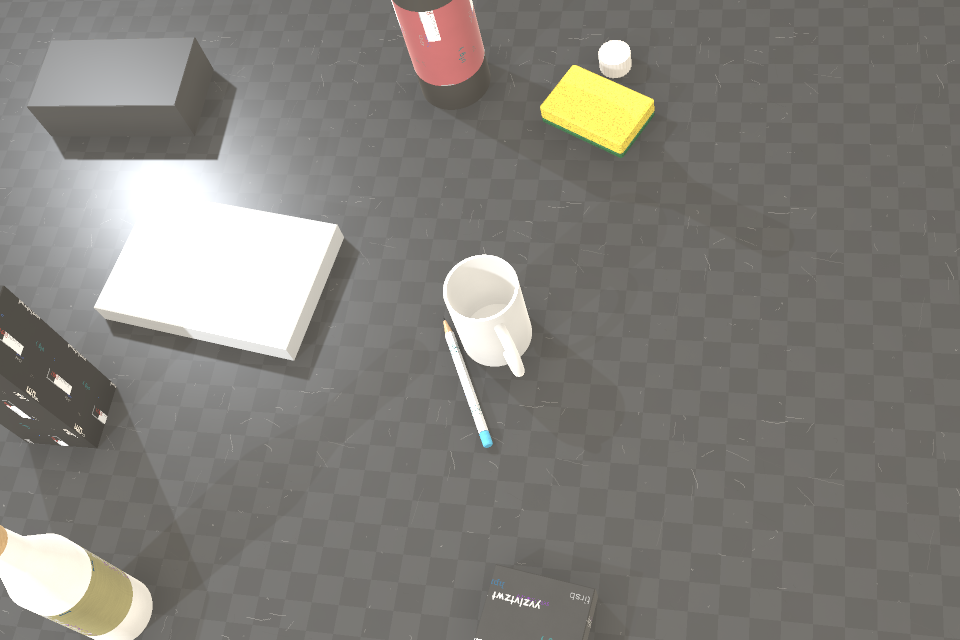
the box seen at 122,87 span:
7.4in
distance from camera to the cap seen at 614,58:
46.0in
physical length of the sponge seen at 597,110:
4.1in
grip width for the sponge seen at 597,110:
2.7in
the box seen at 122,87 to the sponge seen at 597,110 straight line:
20.2in
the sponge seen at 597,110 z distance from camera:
44.7in
